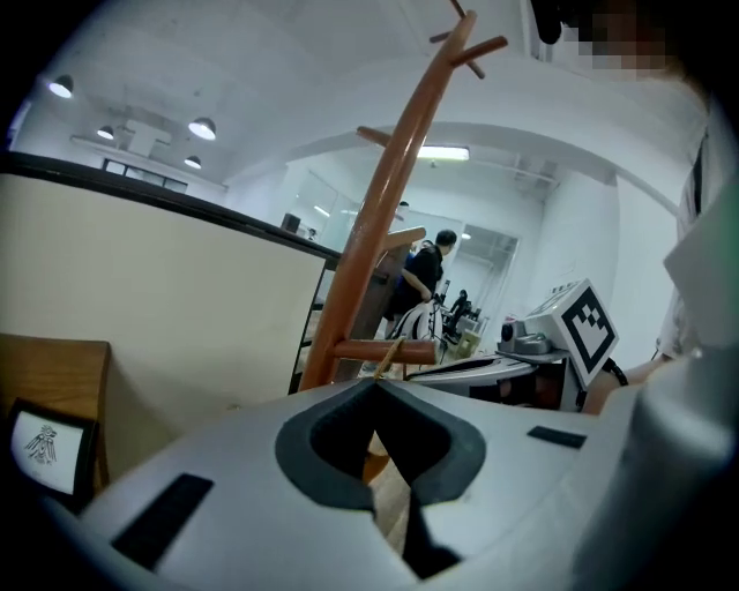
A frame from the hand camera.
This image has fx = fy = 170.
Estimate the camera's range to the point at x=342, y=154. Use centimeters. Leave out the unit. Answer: 292
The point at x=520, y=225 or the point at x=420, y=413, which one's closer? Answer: point at x=420, y=413
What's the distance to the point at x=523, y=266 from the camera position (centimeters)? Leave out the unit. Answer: 210
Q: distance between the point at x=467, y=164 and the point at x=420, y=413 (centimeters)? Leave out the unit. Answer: 370
